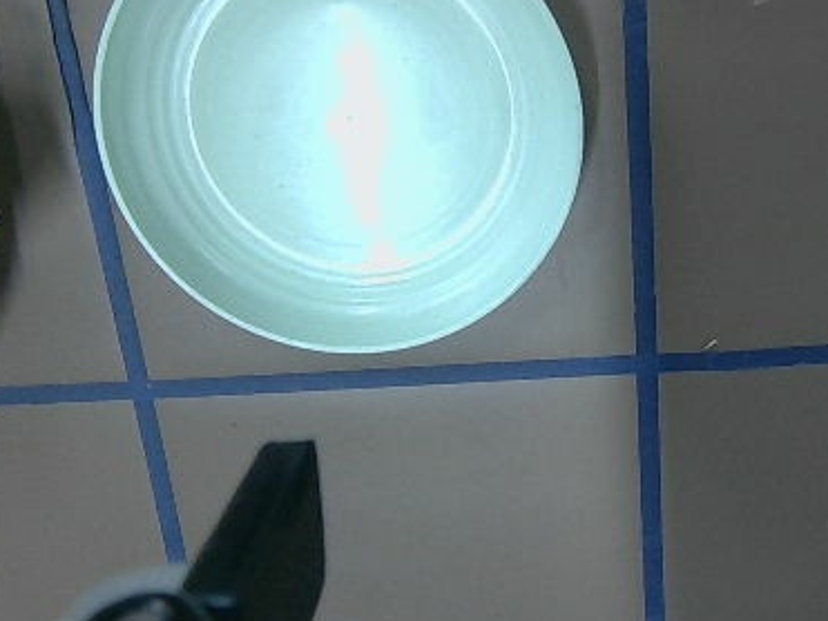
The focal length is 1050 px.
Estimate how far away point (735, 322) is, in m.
0.476
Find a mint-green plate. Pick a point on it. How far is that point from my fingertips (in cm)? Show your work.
Where the fingertips would meet: pixel (633, 456), depth ≈ 15.9 cm
Mint-green plate: pixel (340, 94), depth ≈ 43.5 cm
Forward = object depth - fingertip depth = 43.5 - 15.9 = 27.6 cm
Right of the fingertips ≈ -10.2 cm
Down from the fingertips ≈ -8.3 cm
Distance = √(forward² + right² + down²) = √(27.6² + (-10.2)² + (-8.3)²) = 30.6 cm
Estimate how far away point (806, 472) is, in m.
0.503
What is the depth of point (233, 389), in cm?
49.1
